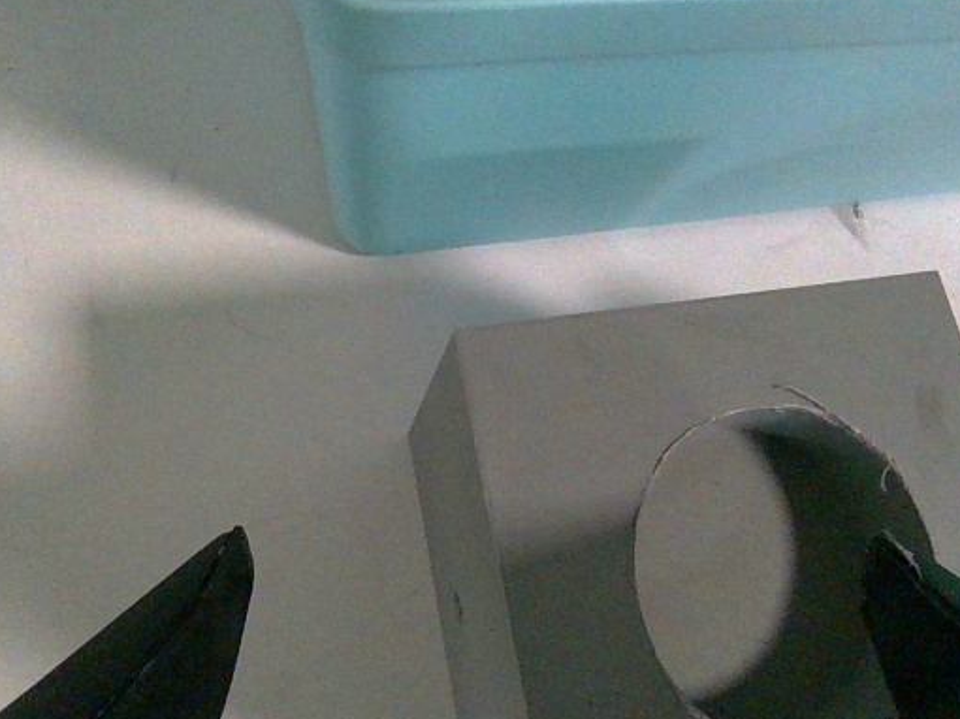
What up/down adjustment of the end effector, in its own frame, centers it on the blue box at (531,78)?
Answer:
Up 2.0 in
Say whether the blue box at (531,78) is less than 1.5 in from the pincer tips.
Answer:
No
